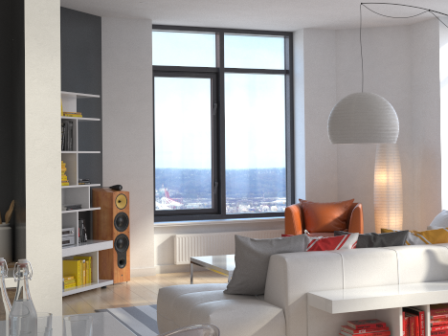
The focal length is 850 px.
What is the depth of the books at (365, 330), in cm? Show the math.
Edge pixels: (341, 330), (389, 328)
Real size ≈ 30.5 cm
Size in pixels = √((389 - 341)² + (330 - 328)²) = 48 px
Distance from the camera = focal length · real size / size in pixels = 850 · 30.5 / 48 = 540.1 cm
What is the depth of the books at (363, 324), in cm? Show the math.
Edge pixels: (344, 326), (386, 323)
Real size ≈ 26.5 cm
Size in pixels = √((386 - 344)² + (326 - 323)²) = 42 px
Distance from the camera = focal length · real size / size in pixels = 850 · 26.5 / 42 = 536.3 cm
